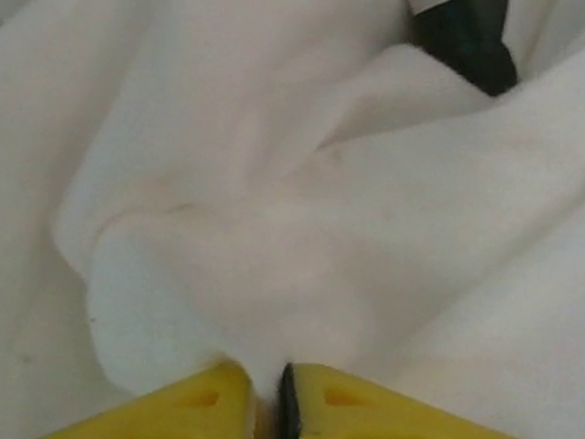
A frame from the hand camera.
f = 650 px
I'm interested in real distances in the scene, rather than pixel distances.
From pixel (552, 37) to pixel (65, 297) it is nine centimetres.
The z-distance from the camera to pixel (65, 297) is eleven centimetres.
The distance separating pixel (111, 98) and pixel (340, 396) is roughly five centimetres.
